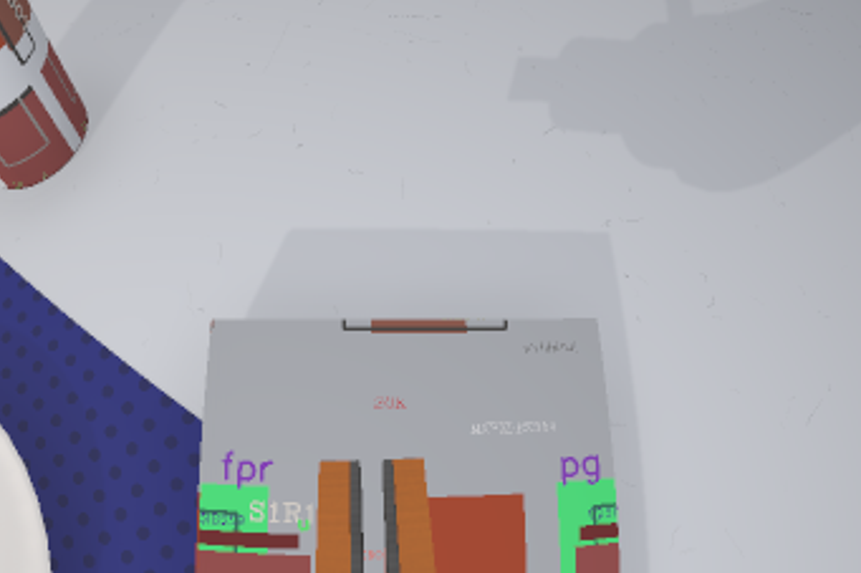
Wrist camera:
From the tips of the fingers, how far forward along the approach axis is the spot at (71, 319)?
13.0 cm
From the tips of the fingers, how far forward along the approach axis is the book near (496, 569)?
2.3 cm
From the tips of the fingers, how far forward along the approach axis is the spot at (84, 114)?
22.3 cm
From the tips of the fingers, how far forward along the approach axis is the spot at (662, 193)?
18.1 cm
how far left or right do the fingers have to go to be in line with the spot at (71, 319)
left by 13.2 cm
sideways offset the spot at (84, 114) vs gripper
left by 14.6 cm
